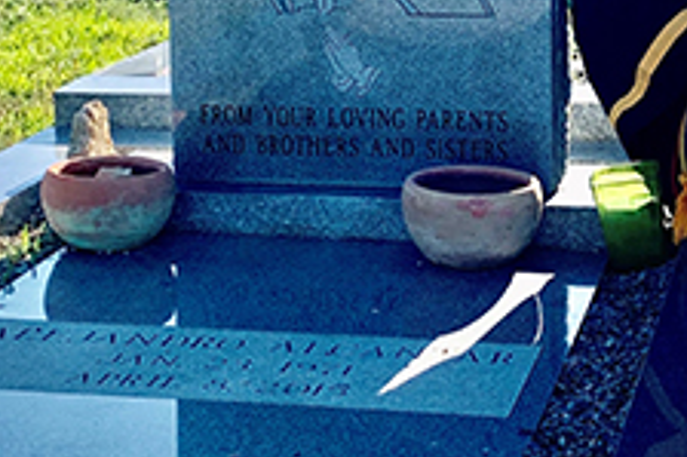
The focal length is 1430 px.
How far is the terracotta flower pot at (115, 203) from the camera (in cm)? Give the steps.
Opposite edges: (40, 203), (174, 203)
Real span ≈ 37.1 cm
Apparent span = 174 - 40 = 134 px
Distance = focal length * real span / apparent span = 1430 * 37.1 / 134 = 395.9 cm
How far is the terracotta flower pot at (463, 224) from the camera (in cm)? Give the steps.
Opposite edges: (401, 216), (542, 216)
Real span ≈ 37.1 cm
Apparent span = 542 - 401 = 141 px
Distance = focal length * real span / apparent span = 1430 * 37.1 / 141 = 376.3 cm
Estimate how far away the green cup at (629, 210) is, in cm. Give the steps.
Opposite edges: (618, 164), (641, 270)
Real span ≈ 27.6 cm
Apparent span = sqrt((641 - 618)^2 + (270 - 164)^2) = 108 px
Distance = focal length * real span / apparent span = 1430 * 27.6 / 108 = 365.4 cm
